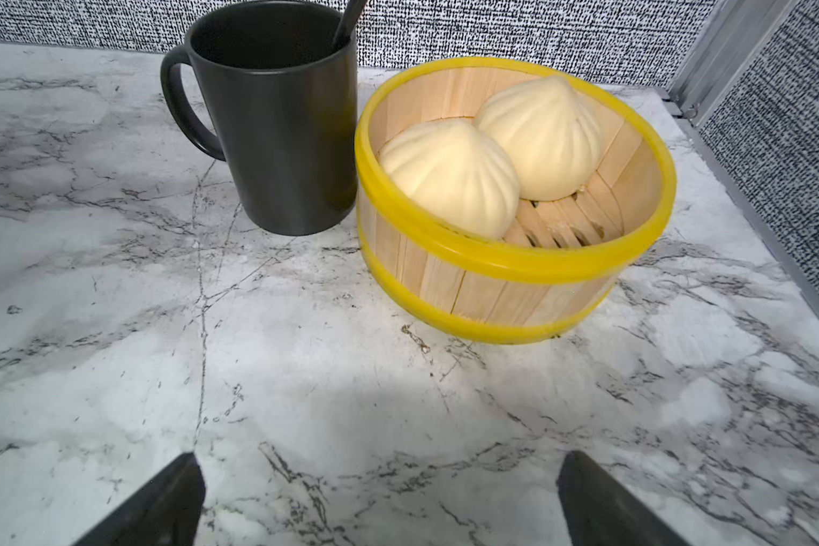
- fingertips to the yellow-rimmed wooden steamer basket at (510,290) along approach axis (cm): 7.4
- gripper tip distance to the black mug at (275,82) (cm): 15.1
- the yellow-rimmed wooden steamer basket offset from gripper (L/R) (cm; positive means left): -5.5
- Gripper-view vertical move to the yellow-rimmed wooden steamer basket: up
